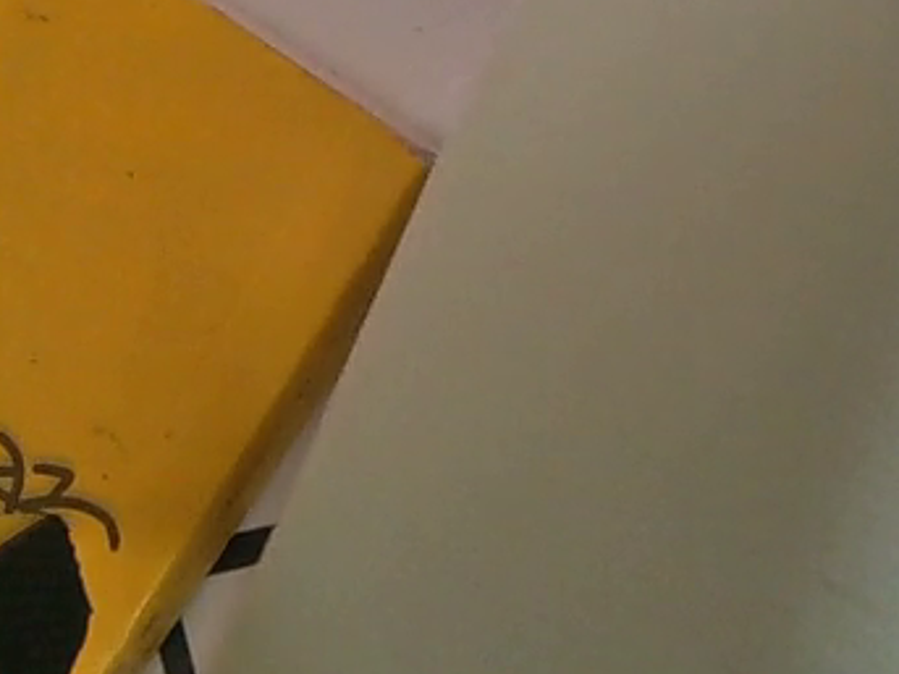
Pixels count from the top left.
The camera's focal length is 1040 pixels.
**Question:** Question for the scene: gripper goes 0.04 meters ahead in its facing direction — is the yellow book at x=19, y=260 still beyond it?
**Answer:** No

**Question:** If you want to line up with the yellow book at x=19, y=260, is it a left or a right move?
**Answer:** left

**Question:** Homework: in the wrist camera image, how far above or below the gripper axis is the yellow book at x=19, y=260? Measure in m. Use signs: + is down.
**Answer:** -0.016

